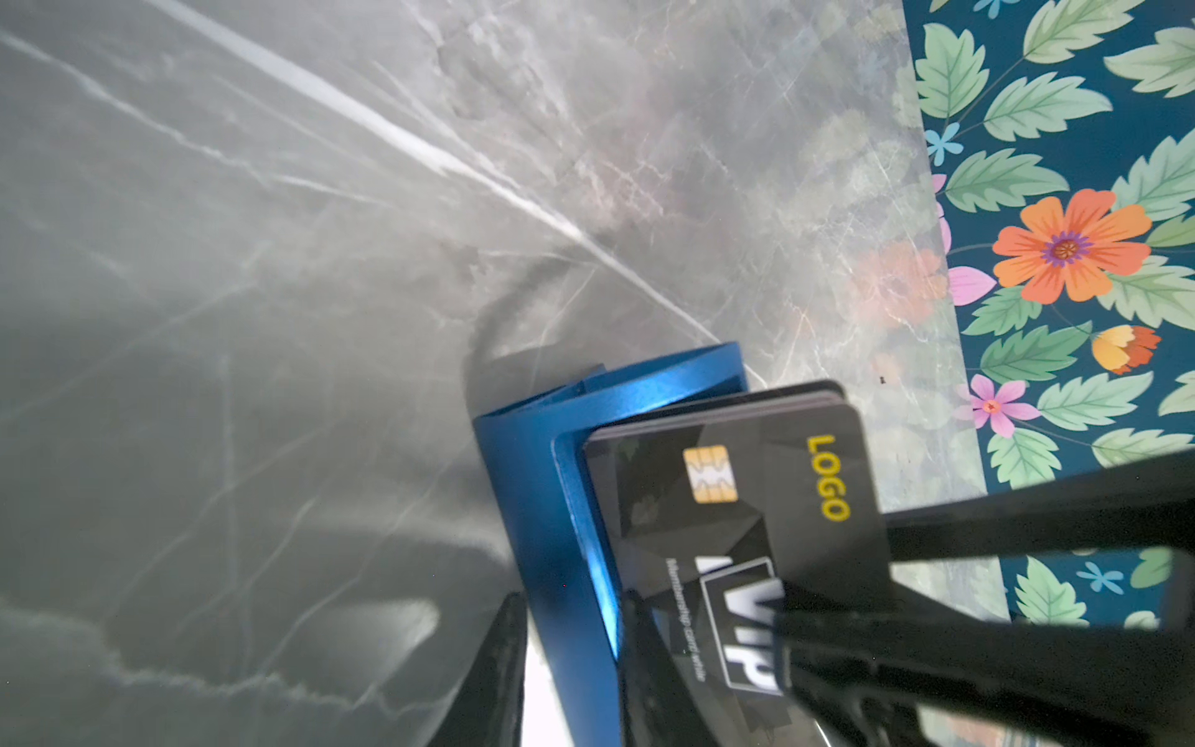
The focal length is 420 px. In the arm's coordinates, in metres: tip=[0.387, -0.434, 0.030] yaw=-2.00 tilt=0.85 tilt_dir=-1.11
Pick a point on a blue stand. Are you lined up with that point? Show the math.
Blue stand: at (533, 434)
Where the gripper would land if it went straight down: (572, 617)
Offset right in the image ≈ -0.014 m
Offset up in the image ≈ 0.039 m
Image right, in the arm's axes = (cos(yaw), sin(yaw)) = (cos(-2.00), sin(-2.00)) = (-0.416, -0.909)
Image up, in the arm's axes = (-sin(yaw), cos(yaw)) = (0.909, -0.416)
Move = offset right * image right + offset up * image up = -0.014 * (-0.416, -0.909) + 0.039 * (0.909, -0.416) = (0.041, -0.003) m
New position = tip + move = (0.387, -0.434) + (0.041, -0.003) = (0.428, -0.437) m
Distance to move = sqrt(0.041^2 + (-0.003)^2) = 0.041 m
Lined up (within 0.02 m)? 0.041 >= 0.02, so no
